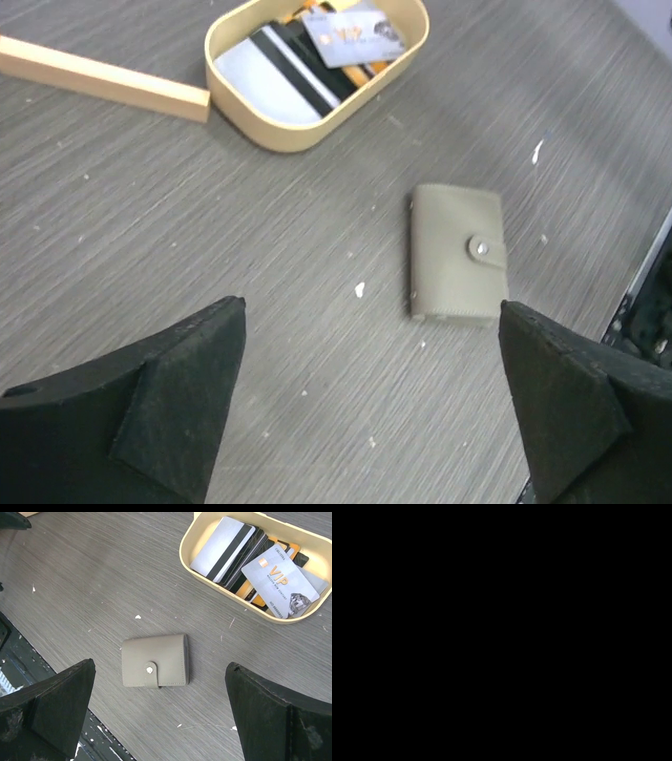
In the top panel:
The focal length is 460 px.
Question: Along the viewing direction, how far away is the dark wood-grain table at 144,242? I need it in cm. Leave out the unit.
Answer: 30.7

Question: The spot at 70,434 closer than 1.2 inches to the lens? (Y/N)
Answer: N

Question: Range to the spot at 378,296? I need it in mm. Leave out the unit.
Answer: 338

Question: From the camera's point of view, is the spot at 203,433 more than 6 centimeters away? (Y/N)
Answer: Y

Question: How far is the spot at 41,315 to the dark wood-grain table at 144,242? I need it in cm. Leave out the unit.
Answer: 7.0

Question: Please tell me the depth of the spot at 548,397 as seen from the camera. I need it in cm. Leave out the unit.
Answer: 10.2

